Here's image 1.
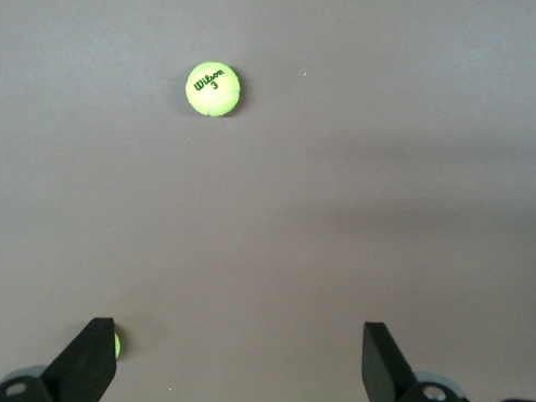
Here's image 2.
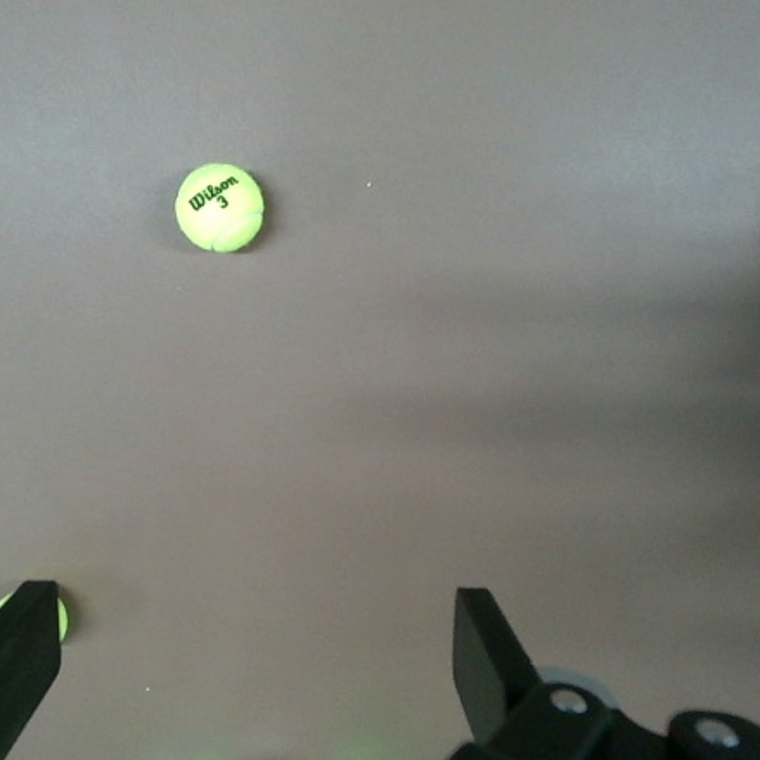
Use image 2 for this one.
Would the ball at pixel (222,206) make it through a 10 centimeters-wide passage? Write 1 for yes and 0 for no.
1
